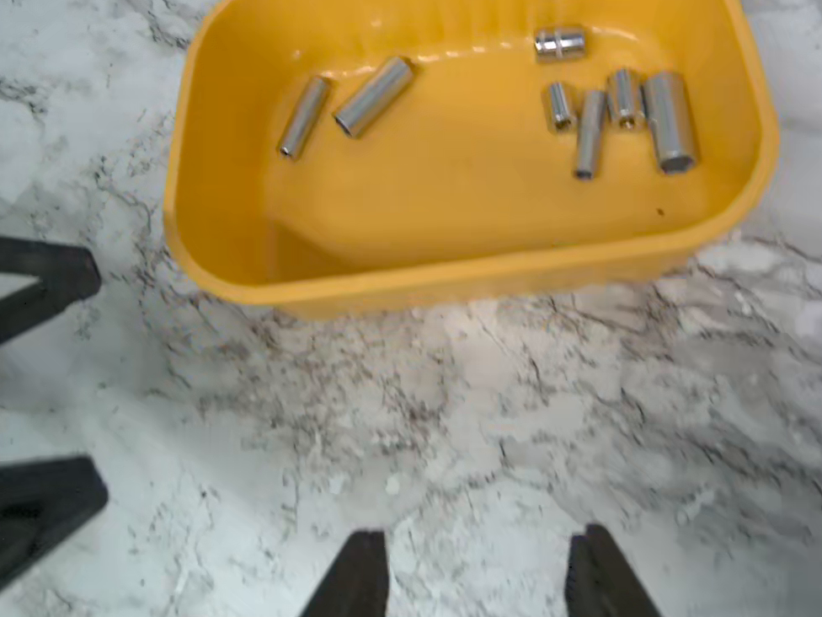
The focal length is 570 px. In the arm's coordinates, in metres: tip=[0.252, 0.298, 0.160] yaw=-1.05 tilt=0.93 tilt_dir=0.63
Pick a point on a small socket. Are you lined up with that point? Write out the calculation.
Small socket: pixel (557, 99)
Where the gripper would land if it went straight down: (529, 555)
Gap right in the picture ≈ 0.021 m
Gap up in the picture ≈ 0.195 m
Picture right, in the arm's axes = (cos(yaw), sin(yaw)) = (cos(-1.05), sin(-1.05)) = (0.498, -0.867)
Picture up, in the arm's axes = (-sin(yaw), cos(yaw)) = (0.867, 0.498)
Move = gap right × picture right + gap up × picture up = 0.021 × (0.498, -0.867) + 0.195 × (0.867, 0.498) = (0.180, 0.079) m
New position = tip + move = (0.252, 0.298) + (0.180, 0.079) = (0.432, 0.377) m
Distance to move = √(0.180² + 0.079²) = 0.197 m
Lined up (within 0.02 m)? 0.197 ≥ 0.02, so no
